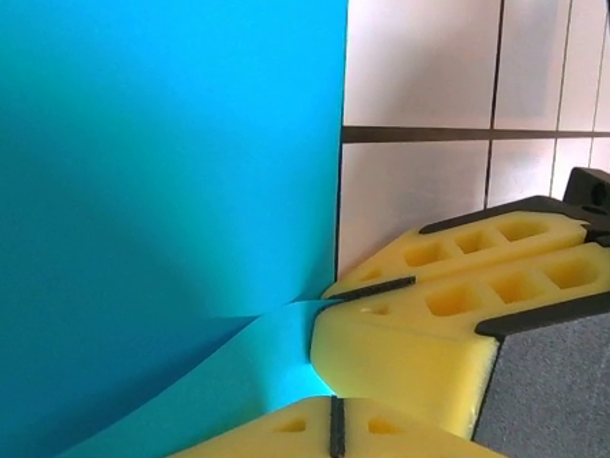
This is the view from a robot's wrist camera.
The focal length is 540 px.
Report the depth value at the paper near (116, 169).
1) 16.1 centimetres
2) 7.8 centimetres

2

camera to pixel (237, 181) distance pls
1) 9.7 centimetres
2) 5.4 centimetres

1

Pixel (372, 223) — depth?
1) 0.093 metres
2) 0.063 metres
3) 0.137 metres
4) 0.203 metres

3

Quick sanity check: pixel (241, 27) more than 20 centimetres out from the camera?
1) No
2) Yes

1

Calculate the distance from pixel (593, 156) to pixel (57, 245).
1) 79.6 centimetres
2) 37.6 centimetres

2

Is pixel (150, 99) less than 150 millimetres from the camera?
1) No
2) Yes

2

